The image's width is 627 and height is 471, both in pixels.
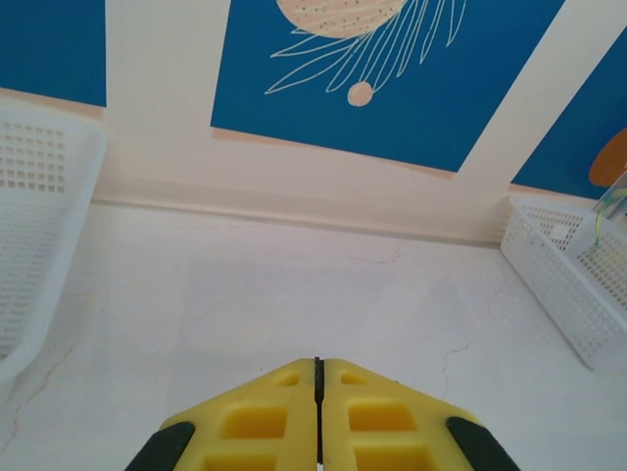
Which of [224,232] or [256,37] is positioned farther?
[224,232]

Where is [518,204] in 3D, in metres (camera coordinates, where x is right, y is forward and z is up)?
(0.376, 0.704, 0.056)

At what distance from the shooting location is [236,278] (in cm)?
49.3

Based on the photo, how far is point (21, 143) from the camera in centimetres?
44.9

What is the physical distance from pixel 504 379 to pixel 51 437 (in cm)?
50.2

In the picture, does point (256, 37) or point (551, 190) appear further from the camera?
point (551, 190)

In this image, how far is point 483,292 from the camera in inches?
25.08

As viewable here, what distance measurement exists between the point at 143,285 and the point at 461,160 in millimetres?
522

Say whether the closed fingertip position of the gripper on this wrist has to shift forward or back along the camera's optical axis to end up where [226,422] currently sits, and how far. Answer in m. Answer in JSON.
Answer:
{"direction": "back", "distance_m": 0.028}

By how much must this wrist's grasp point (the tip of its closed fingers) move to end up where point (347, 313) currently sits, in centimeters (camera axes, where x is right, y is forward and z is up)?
(4.2, 41.3, -6.8)

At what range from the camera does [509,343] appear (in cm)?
56.2

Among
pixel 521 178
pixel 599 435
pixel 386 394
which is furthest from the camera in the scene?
pixel 521 178

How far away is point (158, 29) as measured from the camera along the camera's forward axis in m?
0.423

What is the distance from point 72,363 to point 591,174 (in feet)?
2.902

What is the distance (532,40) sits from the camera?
52.8 centimetres

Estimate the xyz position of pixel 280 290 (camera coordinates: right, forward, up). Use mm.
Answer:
(-43, 500, -72)

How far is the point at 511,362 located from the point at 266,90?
49.6 centimetres

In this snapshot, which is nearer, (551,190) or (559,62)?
(559,62)

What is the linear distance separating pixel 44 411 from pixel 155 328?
0.115m

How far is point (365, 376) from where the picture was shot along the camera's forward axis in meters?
0.081

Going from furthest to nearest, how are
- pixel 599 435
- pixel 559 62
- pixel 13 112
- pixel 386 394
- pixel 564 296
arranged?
1. pixel 564 296
2. pixel 559 62
3. pixel 599 435
4. pixel 13 112
5. pixel 386 394

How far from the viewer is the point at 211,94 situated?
1.582 ft

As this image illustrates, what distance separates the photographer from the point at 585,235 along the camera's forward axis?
795 millimetres

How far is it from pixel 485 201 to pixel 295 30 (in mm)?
473

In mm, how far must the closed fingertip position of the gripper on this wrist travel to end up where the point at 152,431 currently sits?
306

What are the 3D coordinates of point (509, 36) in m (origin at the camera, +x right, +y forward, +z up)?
(0.266, 0.518, 0.269)

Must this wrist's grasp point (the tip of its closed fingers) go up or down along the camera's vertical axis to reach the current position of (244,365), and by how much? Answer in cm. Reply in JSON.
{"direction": "down", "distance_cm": 10.2}
